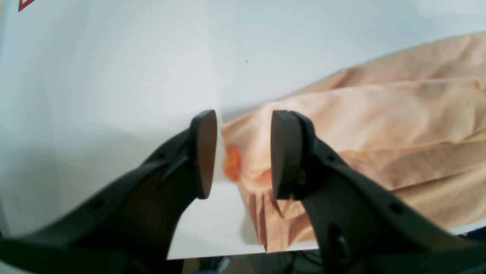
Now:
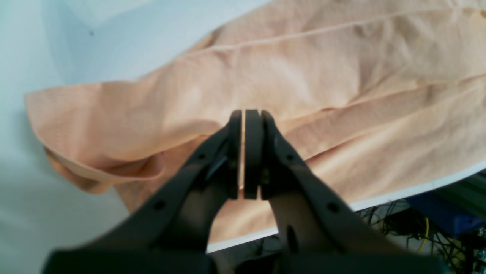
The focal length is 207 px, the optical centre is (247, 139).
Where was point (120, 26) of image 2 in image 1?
[271, 57]
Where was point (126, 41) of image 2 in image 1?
[273, 68]
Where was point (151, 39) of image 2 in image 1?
[295, 68]
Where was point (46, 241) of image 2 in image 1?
hidden
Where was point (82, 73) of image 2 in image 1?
[233, 88]
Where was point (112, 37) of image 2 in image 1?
[263, 64]
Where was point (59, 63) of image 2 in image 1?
[216, 78]
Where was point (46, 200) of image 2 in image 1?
hidden
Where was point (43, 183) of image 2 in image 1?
hidden
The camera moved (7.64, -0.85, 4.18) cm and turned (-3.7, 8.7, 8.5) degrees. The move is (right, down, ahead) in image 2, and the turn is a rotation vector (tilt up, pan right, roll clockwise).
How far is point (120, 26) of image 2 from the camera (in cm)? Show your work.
In image 1: (271, 57)
Lens distortion: small
Without the rotation = (271, 57) rotated by (3.7, -8.7, -8.5) degrees = (226, 41)
Shift in x = 226 − 120 = 106 px
Pixels from centre = 226 − 247 = -21 px
Depth = (focal length × move right − pixels from centre × move ahead) ÷ shift = (207 × 7.64 − (-21) × 4.18) ÷ 106 = (1581.48 − (-87.78)) ÷ 106 = 1669.26 ÷ 106 = 15.7 cm
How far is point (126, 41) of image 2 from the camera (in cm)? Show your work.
In image 1: (273, 68)
Lens distortion: small
Without the rotation = (273, 68) rotated by (3.7, -8.7, -8.5) degrees = (230, 52)
Shift in x = 230 − 126 = 104 px
Pixels from centre = 230 − 247 = -17 px
Depth = (focal length × move right − pixels from centre × move ahead) ÷ shift = (207 × 7.64 − (-17) × 4.18) ÷ 104 = (1581.48 − (-71.06)) ÷ 104 = 1652.54 ÷ 104 = 15.9 cm
